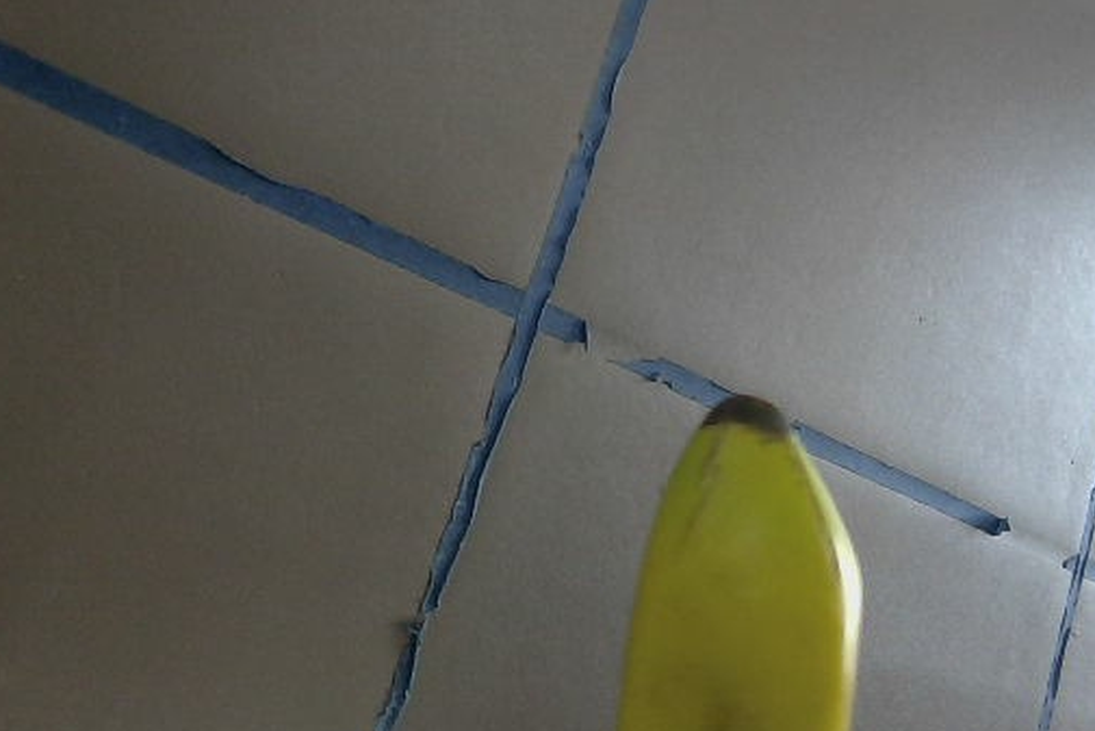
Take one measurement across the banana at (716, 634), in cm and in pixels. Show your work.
Actual size ≈ 2.8 cm
Opposite edges: (631, 624), (855, 652)
Size in the image = √((855 - 631)² + (652 - 624)²) = 226 px
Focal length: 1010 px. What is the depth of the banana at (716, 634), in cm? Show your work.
Depth = focal length · actual size / size in the image = 1010 · 2.8 / 226 = 12.5 cm
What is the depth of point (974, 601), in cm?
50.9
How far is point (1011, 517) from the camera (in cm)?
52.7
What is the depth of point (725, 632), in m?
0.12
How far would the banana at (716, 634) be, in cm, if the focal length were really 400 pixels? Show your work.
Depth = focal length · actual size / size in the image = 400 · 2.8 / 226 = 5.0 cm
